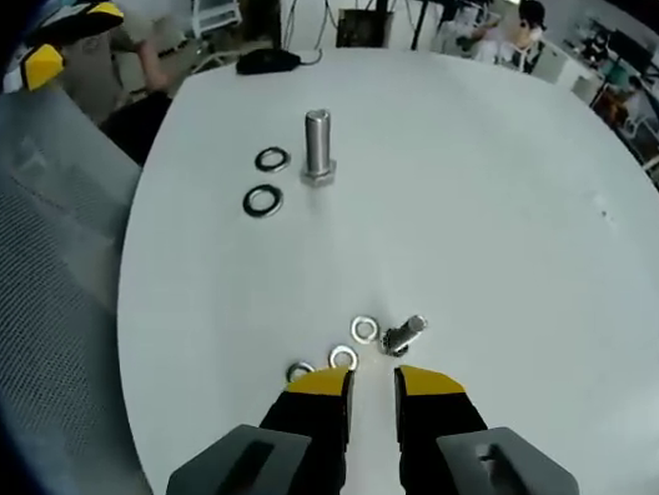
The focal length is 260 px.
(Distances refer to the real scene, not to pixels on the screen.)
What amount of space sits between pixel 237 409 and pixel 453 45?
2.404 metres

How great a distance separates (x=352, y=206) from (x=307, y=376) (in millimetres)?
150

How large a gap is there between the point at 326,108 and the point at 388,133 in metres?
0.087

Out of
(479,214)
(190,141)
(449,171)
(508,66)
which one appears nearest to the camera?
(479,214)

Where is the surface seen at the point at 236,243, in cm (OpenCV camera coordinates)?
(-7.4, -0.4, 20.0)

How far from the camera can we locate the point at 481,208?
216mm

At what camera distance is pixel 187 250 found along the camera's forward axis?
0.197 meters

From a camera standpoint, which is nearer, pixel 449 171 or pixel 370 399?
pixel 370 399

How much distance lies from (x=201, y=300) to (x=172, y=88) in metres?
2.711

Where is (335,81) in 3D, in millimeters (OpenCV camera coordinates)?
(1, -243, 334)

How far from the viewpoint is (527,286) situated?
6.89 inches

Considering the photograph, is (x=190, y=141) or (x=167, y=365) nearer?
(x=167, y=365)

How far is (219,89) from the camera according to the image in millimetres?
339

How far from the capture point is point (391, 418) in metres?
0.136

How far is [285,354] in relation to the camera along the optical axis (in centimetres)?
15.9

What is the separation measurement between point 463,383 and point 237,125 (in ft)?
1.110

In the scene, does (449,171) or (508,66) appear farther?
(508,66)

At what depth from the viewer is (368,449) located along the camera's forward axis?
126mm

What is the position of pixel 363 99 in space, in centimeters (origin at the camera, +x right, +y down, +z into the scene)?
(3.9, -19.4, 30.6)

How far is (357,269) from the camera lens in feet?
0.615

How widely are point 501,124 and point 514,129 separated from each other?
26 millimetres

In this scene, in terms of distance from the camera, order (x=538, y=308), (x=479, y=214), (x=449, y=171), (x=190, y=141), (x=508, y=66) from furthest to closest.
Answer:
(x=508, y=66) > (x=190, y=141) > (x=449, y=171) > (x=479, y=214) > (x=538, y=308)

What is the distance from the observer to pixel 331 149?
0.252 meters
